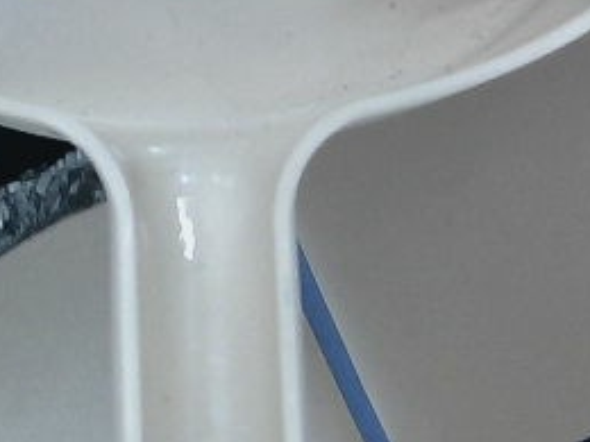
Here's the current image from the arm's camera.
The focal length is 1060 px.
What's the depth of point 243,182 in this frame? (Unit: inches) 6.7 in
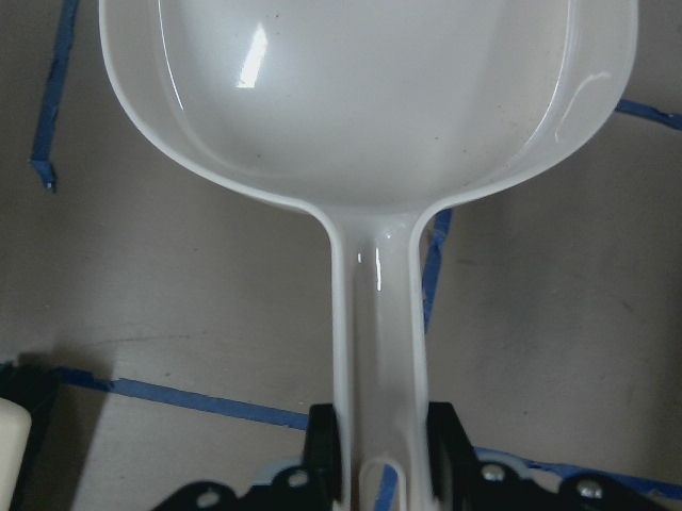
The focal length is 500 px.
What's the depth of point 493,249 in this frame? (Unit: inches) 12.3 in
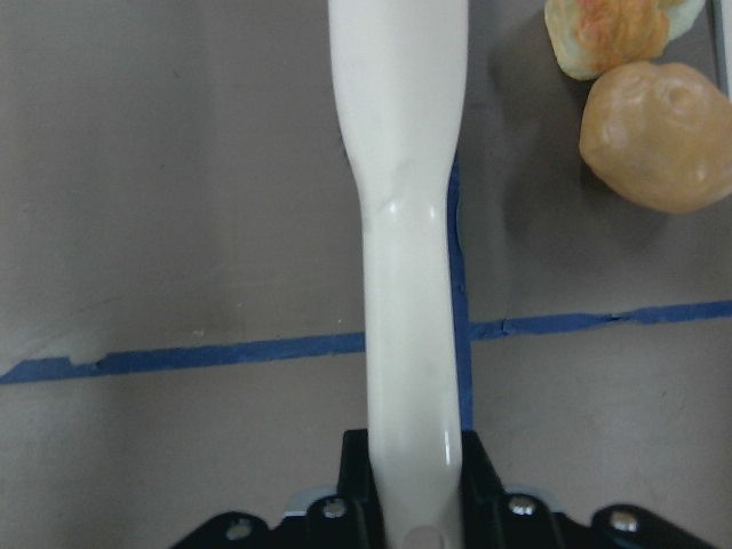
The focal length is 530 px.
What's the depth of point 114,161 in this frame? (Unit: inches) 9.9 in
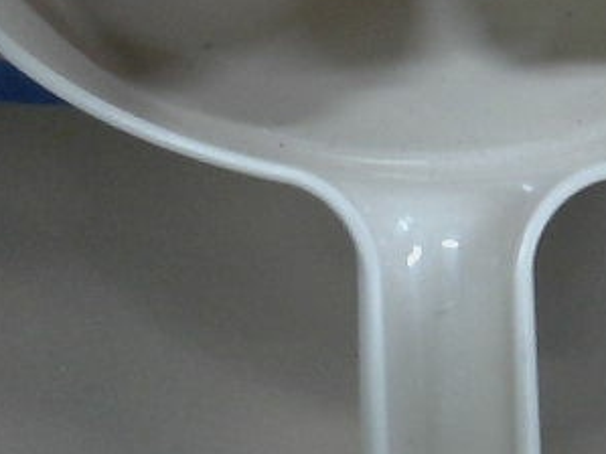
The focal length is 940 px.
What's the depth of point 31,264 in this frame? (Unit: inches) 9.1 in
